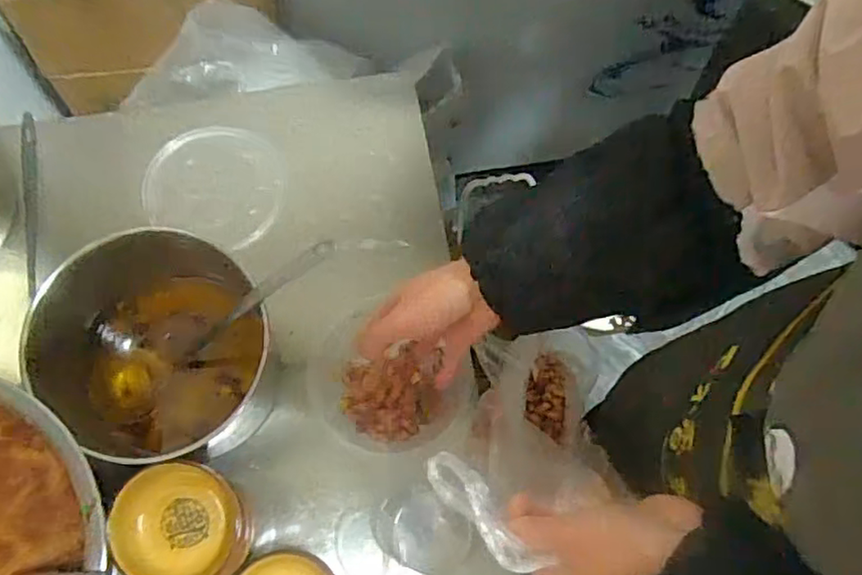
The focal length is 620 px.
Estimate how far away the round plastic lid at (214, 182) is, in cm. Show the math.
Edges: (141, 190), (286, 190)
Physical span ≈ 15.6 cm
Apparent span = 286 - 141 = 145 px
Depth = focal length × physical span / apparent span = 620 × 15.6 / 145 = 66.7 cm
